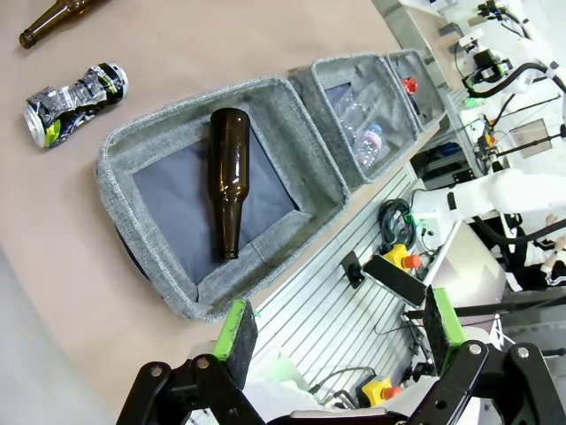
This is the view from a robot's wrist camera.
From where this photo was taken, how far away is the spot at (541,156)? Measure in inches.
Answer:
89.2 in
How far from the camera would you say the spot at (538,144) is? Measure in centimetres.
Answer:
184.4 cm
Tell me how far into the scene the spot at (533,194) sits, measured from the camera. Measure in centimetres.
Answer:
67.0 cm
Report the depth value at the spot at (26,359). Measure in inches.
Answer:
9.5 in
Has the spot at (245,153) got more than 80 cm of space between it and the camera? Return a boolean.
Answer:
False
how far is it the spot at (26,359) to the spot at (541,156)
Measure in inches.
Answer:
135.7 in
